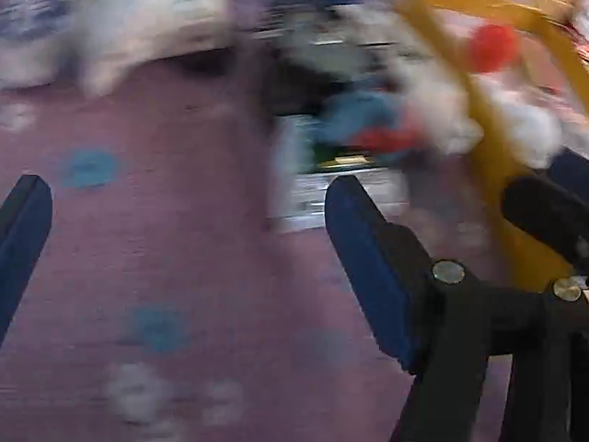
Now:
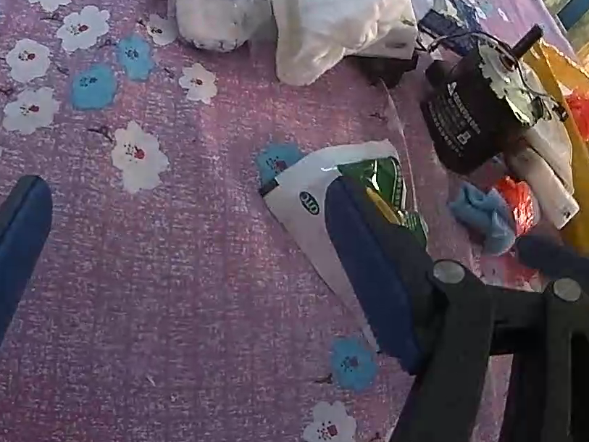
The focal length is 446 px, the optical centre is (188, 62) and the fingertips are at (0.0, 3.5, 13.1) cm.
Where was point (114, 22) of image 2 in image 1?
out of view
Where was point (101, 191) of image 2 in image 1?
out of view
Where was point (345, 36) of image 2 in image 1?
[118, 51]
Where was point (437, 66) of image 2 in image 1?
[267, 44]
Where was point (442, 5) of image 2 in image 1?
out of view
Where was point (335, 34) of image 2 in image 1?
[112, 51]
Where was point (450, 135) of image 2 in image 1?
[277, 108]
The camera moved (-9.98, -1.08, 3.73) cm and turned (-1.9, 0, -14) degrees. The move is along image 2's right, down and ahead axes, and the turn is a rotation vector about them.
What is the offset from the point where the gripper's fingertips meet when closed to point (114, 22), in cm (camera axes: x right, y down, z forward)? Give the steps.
Same point in image 1: out of view, so can't triangulate
Depth ≈ 19.3 cm
Right of the camera = (x - centre x) * depth / focal length = (114 - 188) * 19.3 / 446 = -3.2 cm
Down from the camera = (y - centre y) * depth / focal length = (22 - 62) * 19.3 / 446 = -1.7 cm
Offset = (right, down, depth) - fingertips = (-3.2, -1.7, 19.3) - (0.0, 3.5, 13.1) = (-3.2, -5.2, 6.2) cm
Between the fingers? no
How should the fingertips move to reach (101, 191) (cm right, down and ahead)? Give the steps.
Same point in image 1: out of view, so can't triangulate
Depth ≈ 14.3 cm
Right of the camera ≈ -2.9 cm
Down from the camera ≈ 4.3 cm
Offset = (right, down, depth) - fingertips = (-2.9, 4.3, 14.3) - (0.0, 3.5, 13.1) = (-2.9, 0.8, 1.2) cm
Between the fingers? maybe
